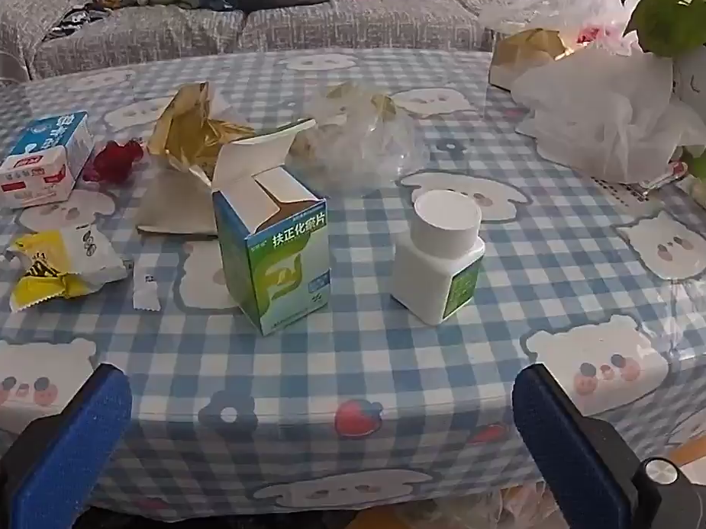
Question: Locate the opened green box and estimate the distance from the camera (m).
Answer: <273, 246>, 0.227 m

